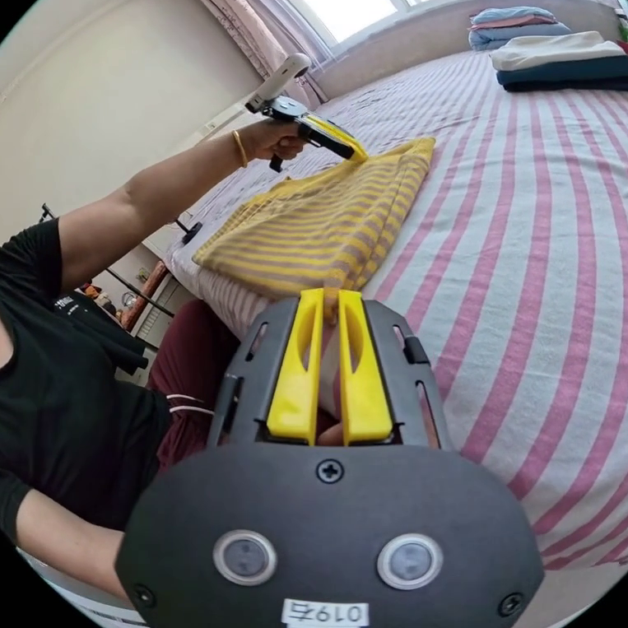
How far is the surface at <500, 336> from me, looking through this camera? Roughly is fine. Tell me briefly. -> I'd estimate 0.15 metres.
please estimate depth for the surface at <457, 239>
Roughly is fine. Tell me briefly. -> 0.23 metres, roughly.
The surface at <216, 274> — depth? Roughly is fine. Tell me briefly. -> Somewhere near 0.73 metres.
